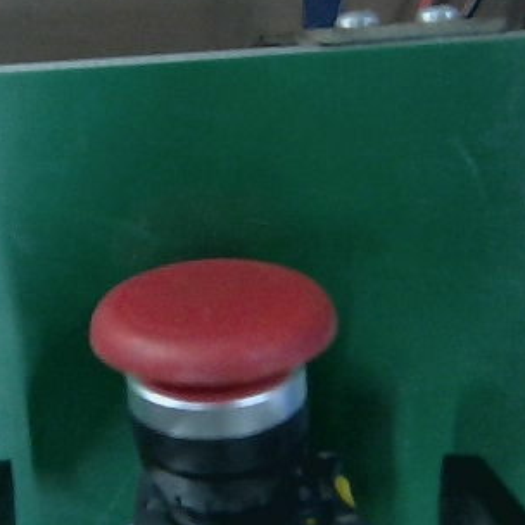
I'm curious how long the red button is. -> 4.0 cm.
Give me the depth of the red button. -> 12.5 cm.
